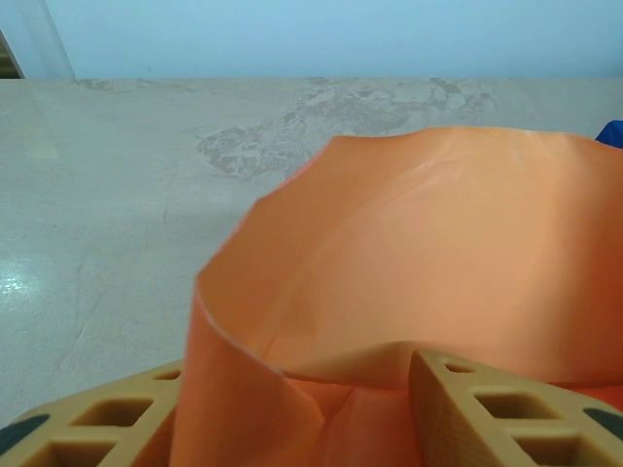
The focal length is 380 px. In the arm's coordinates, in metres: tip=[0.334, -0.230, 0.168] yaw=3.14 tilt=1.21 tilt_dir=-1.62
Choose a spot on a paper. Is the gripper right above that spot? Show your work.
Paper: at (438, 253)
Where the gripper would land: (310, 369)
Gap right in the image ≈ 0.032 m
Gap up in the image ≈ 0.026 m
Image right, in the arm's axes = (cos(yaw), sin(yaw)) = (cos(3.14), sin(3.14)) = (-1.000, 0.002)
Image up, in the arm's axes = (-sin(yaw), cos(yaw)) = (-0.002, -1.000)
Move = gap right · image right + gap up · image up = 0.032 · (-1.000, 0.002) + 0.026 · (-0.002, -1.000) = (-0.032, -0.026) m
Target = tip + move = (0.334, -0.230) + (-0.032, -0.026) = (0.302, -0.256) m
Distance to move = √((-0.032)² + (-0.026)²) = 0.041 m
Lined up (within 0.02 m)? 0.041 ≥ 0.02, so no
